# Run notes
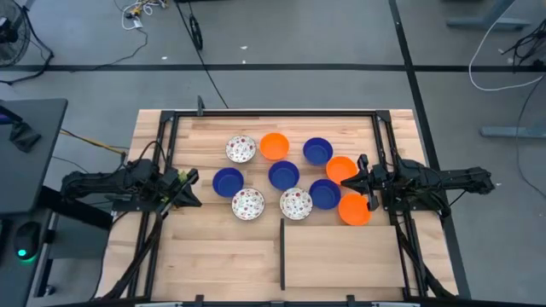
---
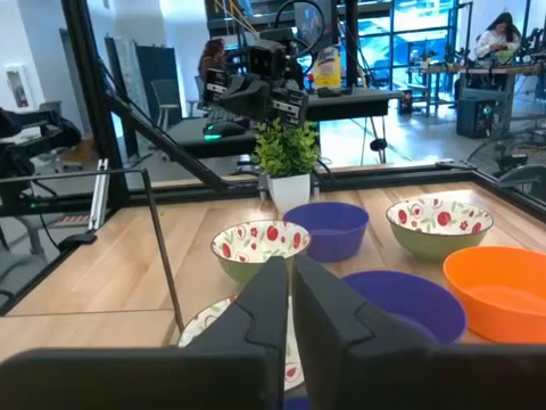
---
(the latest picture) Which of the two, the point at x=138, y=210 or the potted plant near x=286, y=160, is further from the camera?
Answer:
The point at x=138, y=210
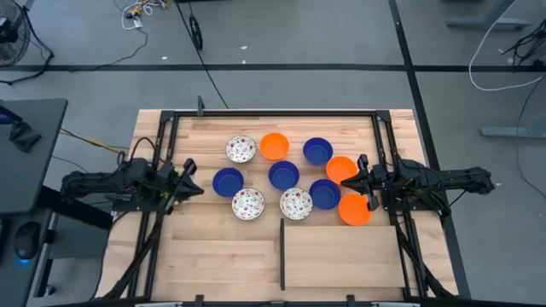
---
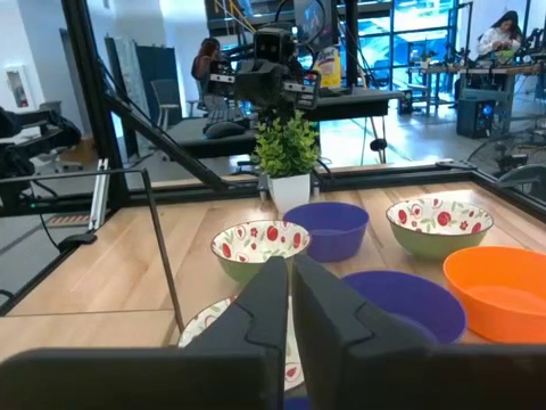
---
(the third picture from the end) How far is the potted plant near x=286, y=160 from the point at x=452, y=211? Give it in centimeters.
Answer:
27.8 cm
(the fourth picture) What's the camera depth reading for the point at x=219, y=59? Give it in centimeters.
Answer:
60.0 cm
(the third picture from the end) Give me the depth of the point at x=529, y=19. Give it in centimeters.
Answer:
389.0 cm
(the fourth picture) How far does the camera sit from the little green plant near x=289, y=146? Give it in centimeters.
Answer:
65.5 cm
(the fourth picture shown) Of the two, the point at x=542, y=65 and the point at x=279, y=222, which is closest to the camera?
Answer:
The point at x=279, y=222
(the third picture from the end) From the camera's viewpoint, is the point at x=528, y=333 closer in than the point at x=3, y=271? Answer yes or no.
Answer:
Yes
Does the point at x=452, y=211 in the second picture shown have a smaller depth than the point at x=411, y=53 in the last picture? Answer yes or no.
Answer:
Yes
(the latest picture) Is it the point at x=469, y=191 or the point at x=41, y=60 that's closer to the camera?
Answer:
The point at x=469, y=191
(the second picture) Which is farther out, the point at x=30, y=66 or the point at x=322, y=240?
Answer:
The point at x=30, y=66
